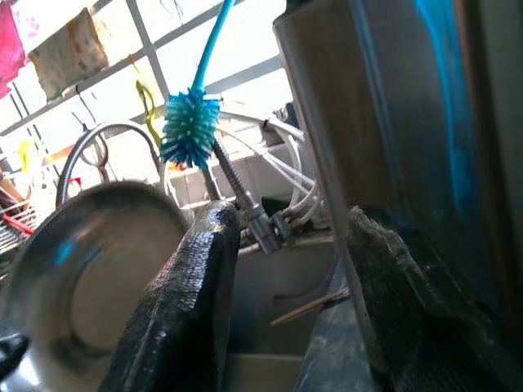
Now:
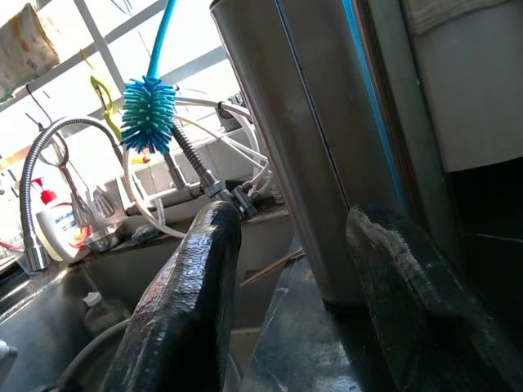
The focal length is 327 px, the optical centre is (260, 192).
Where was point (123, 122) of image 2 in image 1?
[164, 133]
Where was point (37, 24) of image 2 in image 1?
[92, 27]
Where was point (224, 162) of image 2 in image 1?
[262, 179]
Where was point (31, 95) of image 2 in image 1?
[79, 95]
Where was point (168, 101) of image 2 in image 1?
[212, 115]
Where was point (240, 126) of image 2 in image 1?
[283, 142]
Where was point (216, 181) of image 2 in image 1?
[255, 205]
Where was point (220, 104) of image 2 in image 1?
[266, 121]
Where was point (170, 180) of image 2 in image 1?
[205, 191]
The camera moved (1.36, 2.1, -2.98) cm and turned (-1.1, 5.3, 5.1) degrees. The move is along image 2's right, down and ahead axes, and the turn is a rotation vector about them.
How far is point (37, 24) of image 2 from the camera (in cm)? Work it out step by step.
In image 1: (92, 27)
Lens distortion: small
With the camera's turn undone = (92, 27) rotated by (1.1, -5.3, -5.1) degrees = (34, 27)
Disparity in x = 34 - 37 = -3 px, too small to triangulate
Estimated depth ≈ 59.6 cm
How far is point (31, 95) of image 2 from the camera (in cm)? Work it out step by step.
In image 1: (79, 95)
Lens distortion: small
With the camera's turn undone = (79, 95) rotated by (1.1, -5.3, -5.1) degrees = (27, 101)
Disparity in y = 101 - 95 = 6 px, too small to triangulate
Estimated depth ≈ 65.6 cm
